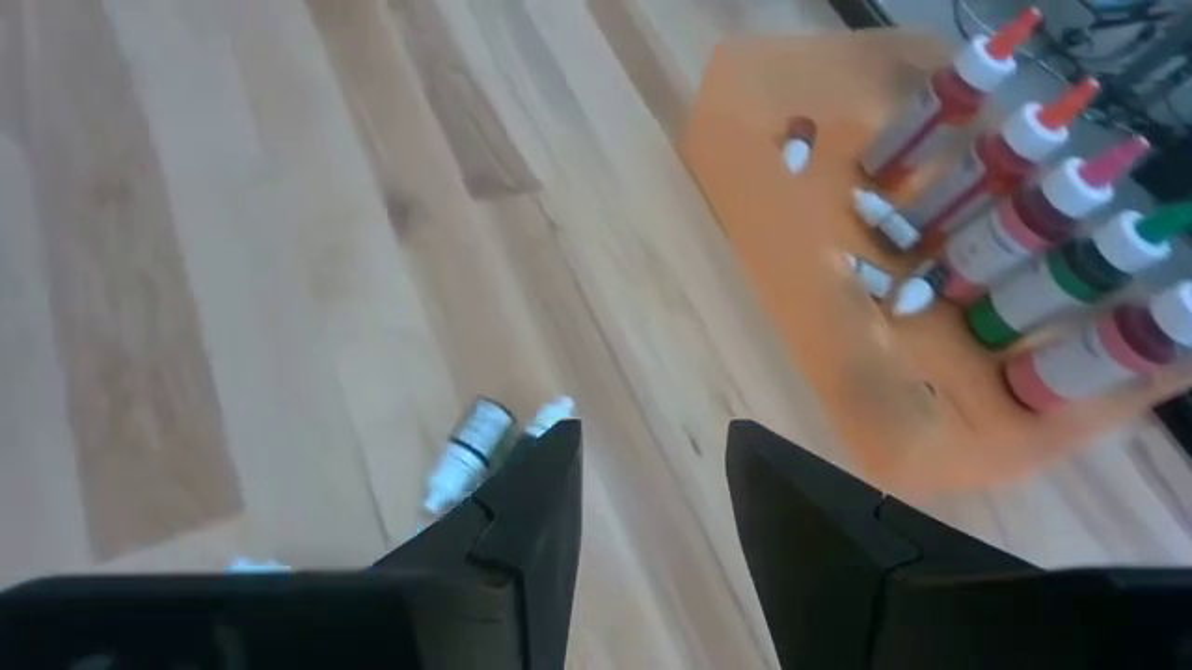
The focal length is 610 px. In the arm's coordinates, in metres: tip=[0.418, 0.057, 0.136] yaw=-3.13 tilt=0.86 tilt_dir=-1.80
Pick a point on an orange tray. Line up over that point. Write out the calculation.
Orange tray: at (820, 354)
Going straight down, the gripper lands at: (520, 550)
Offset right in the image ≈ 0.141 m
Offset up in the image ≈ 0.096 m
Image right, in the arm's axes = (cos(yaw), sin(yaw)) = (cos(-3.13), sin(-3.13)) = (-1.000, -0.012)
Image up, in the arm's axes = (-sin(yaw), cos(yaw)) = (0.012, -1.000)
Move = offset right × image right + offset up × image up = 0.141 × (-1.000, -0.012) + 0.096 × (0.012, -1.000) = (-0.140, -0.098) m
Target = tip + move = (0.418, 0.057) + (-0.140, -0.098) = (0.278, -0.041) m
Length of the move = √((-0.140)² + (-0.098)²) = 0.171 m
Lined up before moving (within 0.02 m)? 0.171 ≥ 0.02, so no
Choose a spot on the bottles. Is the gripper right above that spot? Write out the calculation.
Bottles: at (1043, 244)
Going straight down, the gripper lands at: (520, 550)
Offset right in the image ≈ 0.261 m
Offset up in the image ≈ 0.157 m
Image right, in the arm's axes = (cos(yaw), sin(yaw)) = (cos(-3.13), sin(-3.13)) = (-1.000, -0.012)
Image up, in the arm's axes = (-sin(yaw), cos(yaw)) = (0.012, -1.000)
Move = offset right × image right + offset up × image up = 0.261 × (-1.000, -0.012) + 0.157 × (0.012, -1.000) = (-0.259, -0.160) m
Target = tip + move = (0.418, 0.057) + (-0.259, -0.160) = (0.159, -0.103) m
Length of the move = √((-0.259)² + (-0.160)²) = 0.304 m
Lined up (within 0.02 m)? 0.304 ≥ 0.02, so no
